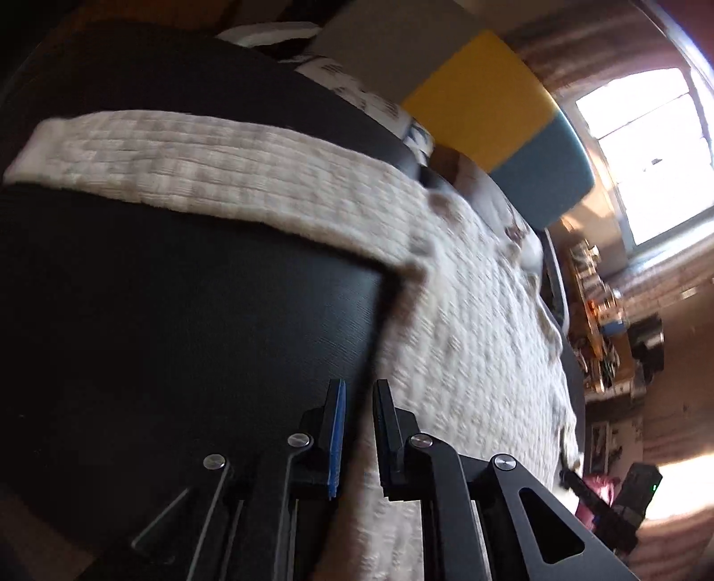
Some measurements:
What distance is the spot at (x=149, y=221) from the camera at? roughly 13.5 centimetres
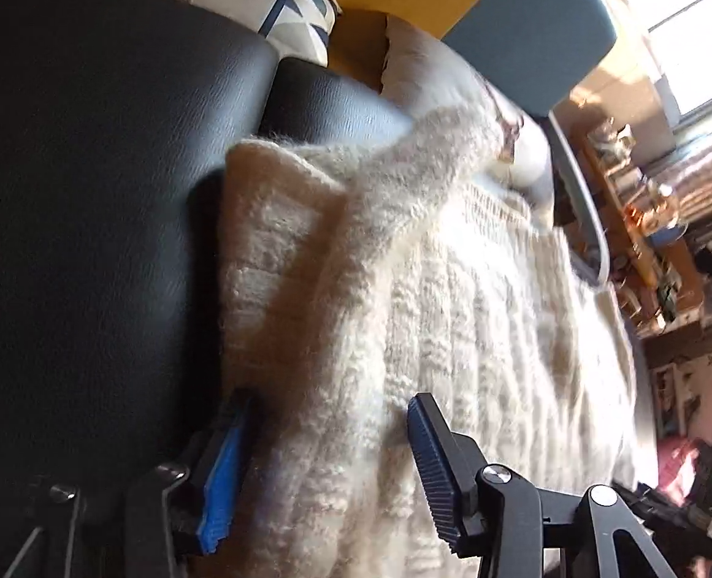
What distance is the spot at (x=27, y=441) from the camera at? roughly 7.8 centimetres
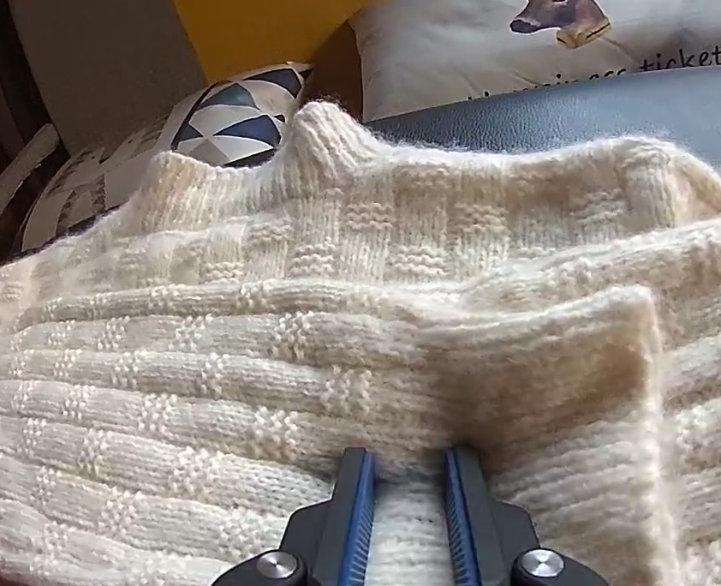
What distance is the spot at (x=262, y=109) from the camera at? roughly 65.2 centimetres
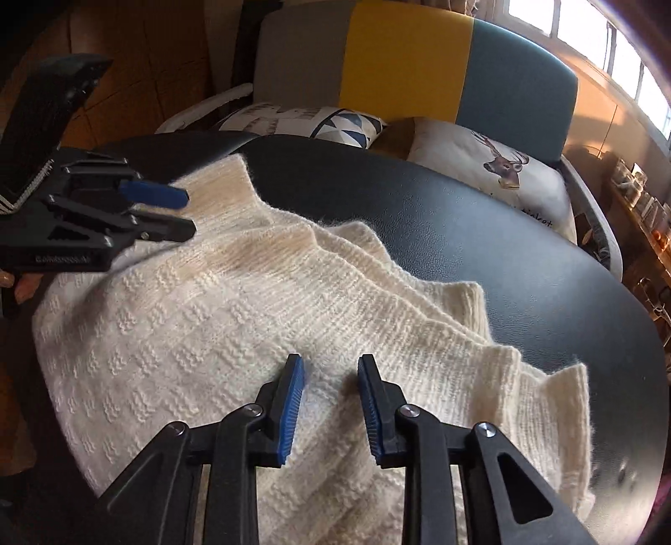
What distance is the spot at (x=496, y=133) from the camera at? roughly 54.4 centimetres
